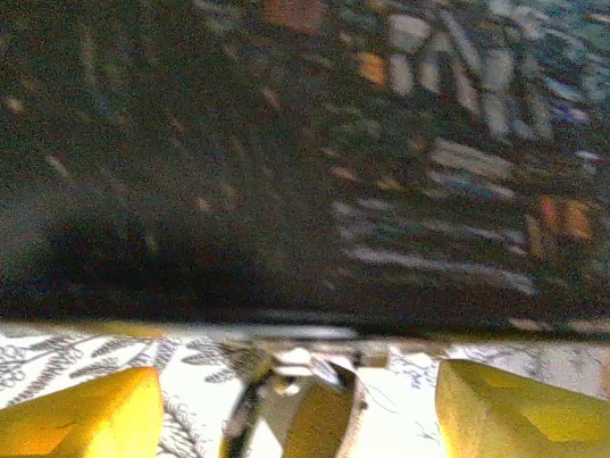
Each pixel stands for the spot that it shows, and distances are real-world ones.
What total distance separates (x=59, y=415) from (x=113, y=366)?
36 mm

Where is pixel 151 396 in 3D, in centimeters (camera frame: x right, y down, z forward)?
(-3.1, 3.4, 8.9)

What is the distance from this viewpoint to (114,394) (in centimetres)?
7.7

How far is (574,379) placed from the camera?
0.167 meters

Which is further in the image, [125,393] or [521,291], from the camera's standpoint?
[125,393]

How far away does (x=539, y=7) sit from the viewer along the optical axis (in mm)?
61

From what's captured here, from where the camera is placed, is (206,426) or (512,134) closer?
(512,134)

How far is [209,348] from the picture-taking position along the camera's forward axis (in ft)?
0.383

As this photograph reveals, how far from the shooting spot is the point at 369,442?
0.129 meters

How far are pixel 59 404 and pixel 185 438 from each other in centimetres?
4.4

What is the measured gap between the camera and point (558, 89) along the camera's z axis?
0.058m

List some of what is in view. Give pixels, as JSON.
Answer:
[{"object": "small brass padlock", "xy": [292, 433]}]

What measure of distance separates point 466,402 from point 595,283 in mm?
36

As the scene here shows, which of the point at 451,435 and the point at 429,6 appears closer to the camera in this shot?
the point at 429,6

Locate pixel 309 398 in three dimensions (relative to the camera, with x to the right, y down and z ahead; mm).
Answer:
(1, 38, 101)

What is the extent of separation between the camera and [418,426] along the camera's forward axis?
0.448ft

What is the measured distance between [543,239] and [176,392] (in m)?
0.094

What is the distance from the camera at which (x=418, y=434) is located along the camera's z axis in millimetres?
136
